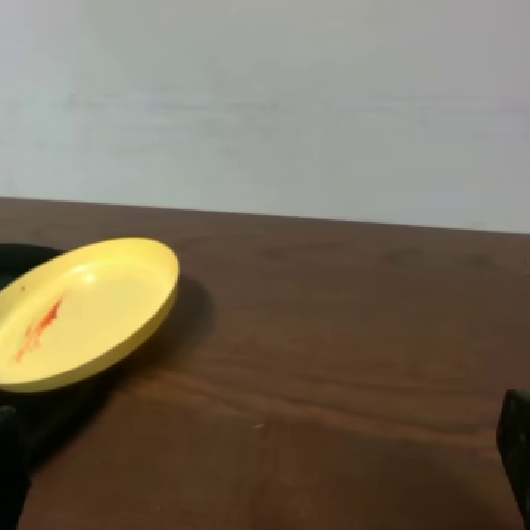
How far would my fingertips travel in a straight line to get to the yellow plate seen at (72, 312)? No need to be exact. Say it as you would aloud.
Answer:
thirty-five centimetres
